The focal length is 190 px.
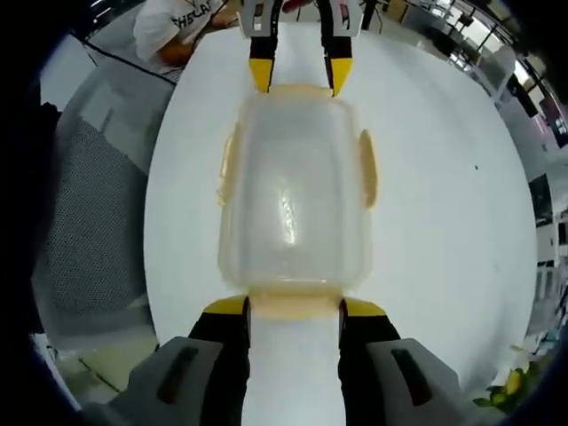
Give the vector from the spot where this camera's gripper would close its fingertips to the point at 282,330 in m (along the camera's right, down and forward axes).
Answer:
(-0.021, 0.070, 0.051)

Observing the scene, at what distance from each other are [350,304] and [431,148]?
291 millimetres

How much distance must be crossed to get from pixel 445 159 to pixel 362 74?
0.707 ft

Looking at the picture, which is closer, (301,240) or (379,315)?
(379,315)

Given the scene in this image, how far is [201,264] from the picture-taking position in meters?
0.191

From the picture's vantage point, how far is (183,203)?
0.204 m

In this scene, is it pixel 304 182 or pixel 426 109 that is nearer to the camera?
pixel 304 182

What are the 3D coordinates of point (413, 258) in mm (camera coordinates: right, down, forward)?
(154, 54, 197)

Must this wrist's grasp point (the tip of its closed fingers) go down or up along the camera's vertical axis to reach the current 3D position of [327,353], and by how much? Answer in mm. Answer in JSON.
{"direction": "down", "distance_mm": 105}

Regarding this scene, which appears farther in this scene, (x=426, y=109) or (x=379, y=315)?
(x=426, y=109)

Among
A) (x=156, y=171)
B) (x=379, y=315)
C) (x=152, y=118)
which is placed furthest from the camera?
(x=152, y=118)

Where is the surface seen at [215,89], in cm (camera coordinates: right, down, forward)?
(-12.7, -21.3, 24.4)

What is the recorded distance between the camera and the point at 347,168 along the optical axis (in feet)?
0.636

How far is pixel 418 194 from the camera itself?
215 millimetres

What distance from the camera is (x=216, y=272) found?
7.47 inches

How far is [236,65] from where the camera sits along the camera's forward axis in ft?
0.849

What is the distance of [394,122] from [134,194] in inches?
16.44

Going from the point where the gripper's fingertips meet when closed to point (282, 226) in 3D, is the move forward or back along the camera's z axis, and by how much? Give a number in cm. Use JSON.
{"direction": "forward", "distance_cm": 4.7}

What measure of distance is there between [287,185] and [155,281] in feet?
0.669

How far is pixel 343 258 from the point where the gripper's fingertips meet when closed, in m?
0.064

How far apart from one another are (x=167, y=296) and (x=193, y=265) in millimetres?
61

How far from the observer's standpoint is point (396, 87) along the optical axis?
0.855 ft

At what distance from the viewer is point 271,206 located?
18.0 cm

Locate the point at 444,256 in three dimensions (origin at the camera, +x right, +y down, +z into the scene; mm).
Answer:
(218, 58, 198)

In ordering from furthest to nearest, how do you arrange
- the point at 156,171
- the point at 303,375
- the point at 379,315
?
the point at 156,171 → the point at 303,375 → the point at 379,315

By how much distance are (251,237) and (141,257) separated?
18.4 centimetres

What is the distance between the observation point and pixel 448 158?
9.14 inches
